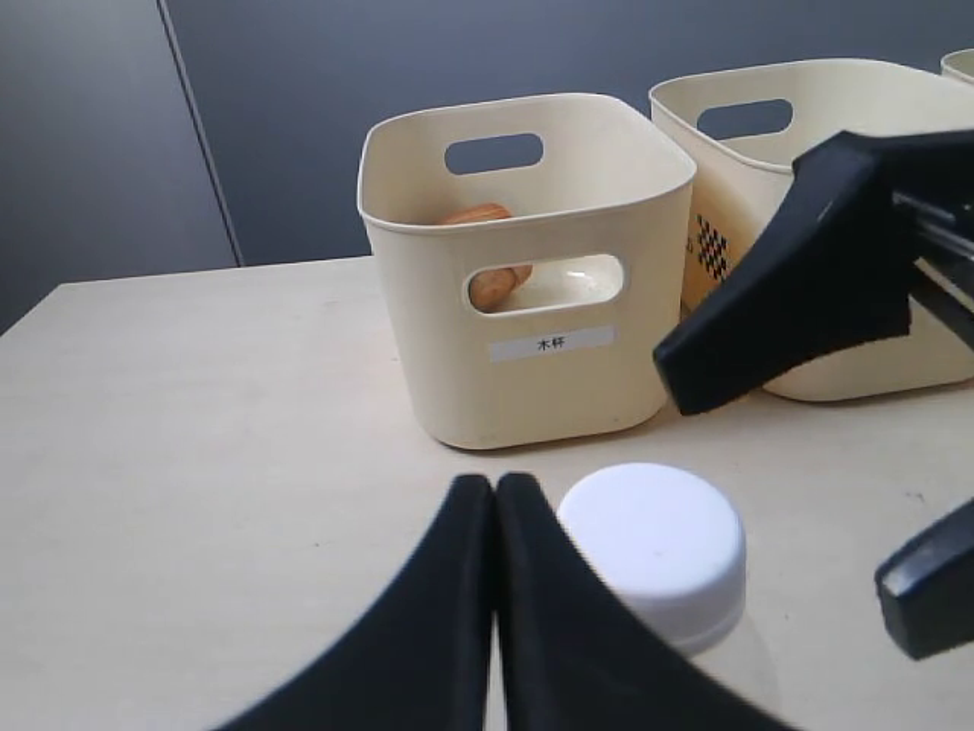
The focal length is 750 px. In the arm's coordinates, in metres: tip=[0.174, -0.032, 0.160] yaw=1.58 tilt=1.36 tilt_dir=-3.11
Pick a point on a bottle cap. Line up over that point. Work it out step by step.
Bottle cap: at (656, 550)
Going straight down, the gripper lands: below the image
Offset right in the image ≈ 0.036 m
Offset up in the image ≈ 0.042 m
Image right, in the arm's axes = (cos(yaw), sin(yaw)) = (cos(1.58), sin(1.58)) = (-0.009, 1.000)
Image up, in the arm's axes = (-sin(yaw), cos(yaw)) = (-1.000, -0.009)
Move = offset right × image right + offset up × image up = 0.036 × (-0.009, 1.000) + 0.042 × (-1.000, -0.009) = (-0.042, 0.036) m
Target = tip + move = (0.174, -0.032) + (-0.042, 0.036) = (0.132, 0.004) m
Length of the move = √((-0.042)² + 0.036²) = 0.055 m
Already lined up (within 0.02 m)? 0.055 ≥ 0.02, so no
